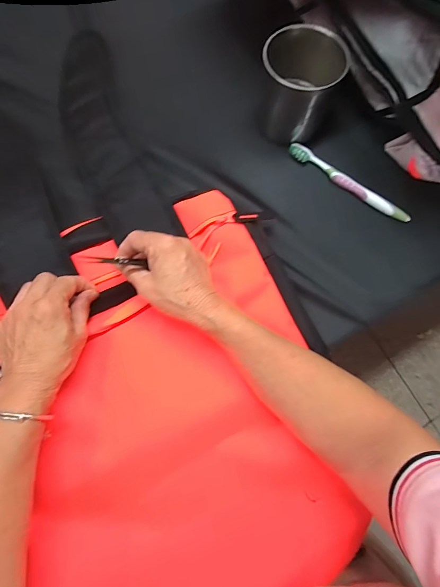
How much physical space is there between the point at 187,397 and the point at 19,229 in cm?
27.6

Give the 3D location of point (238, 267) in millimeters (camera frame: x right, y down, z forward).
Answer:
(22, -30, 345)

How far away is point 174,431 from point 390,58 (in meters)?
0.535

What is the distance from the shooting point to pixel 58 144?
410 millimetres

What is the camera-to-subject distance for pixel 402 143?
40.2 centimetres

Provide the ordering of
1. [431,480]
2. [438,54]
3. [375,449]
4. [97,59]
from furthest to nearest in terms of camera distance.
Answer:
1. [97,59]
2. [438,54]
3. [375,449]
4. [431,480]

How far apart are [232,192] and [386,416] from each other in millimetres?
317

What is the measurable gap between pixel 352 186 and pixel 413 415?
100.2 centimetres

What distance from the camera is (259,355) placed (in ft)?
0.943

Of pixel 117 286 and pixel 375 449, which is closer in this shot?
pixel 375 449

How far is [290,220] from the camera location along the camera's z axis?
0.399 metres

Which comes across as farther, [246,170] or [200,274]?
[246,170]

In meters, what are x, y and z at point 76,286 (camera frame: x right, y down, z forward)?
(-0.157, -0.008, 0.322)

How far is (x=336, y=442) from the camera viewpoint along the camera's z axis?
0.911 feet

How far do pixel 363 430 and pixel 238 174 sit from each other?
1.127 feet

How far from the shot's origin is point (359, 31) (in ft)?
1.305

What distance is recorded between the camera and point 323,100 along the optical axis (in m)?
0.383

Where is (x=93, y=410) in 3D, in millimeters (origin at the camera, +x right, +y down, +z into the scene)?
(-136, 126, 317)

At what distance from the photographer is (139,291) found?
300mm

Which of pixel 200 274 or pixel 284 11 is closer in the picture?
pixel 200 274

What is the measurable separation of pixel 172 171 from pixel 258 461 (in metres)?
0.381

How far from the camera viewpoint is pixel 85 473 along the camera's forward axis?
29.7 cm

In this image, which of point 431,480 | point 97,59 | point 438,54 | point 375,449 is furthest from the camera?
point 97,59
